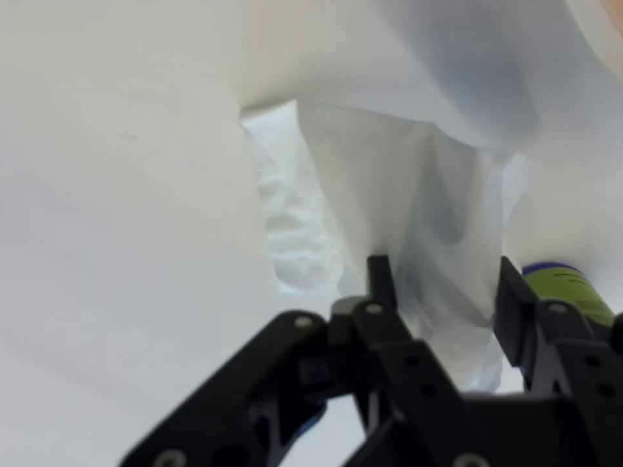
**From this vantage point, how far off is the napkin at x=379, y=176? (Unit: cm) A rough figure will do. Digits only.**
17

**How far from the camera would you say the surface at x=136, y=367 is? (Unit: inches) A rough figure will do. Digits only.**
12

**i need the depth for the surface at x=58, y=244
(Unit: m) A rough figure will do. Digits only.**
0.25

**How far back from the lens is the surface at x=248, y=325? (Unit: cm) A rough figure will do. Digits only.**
27

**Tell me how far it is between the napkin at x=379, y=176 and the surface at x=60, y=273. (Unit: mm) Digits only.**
184

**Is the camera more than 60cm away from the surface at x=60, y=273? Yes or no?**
No.

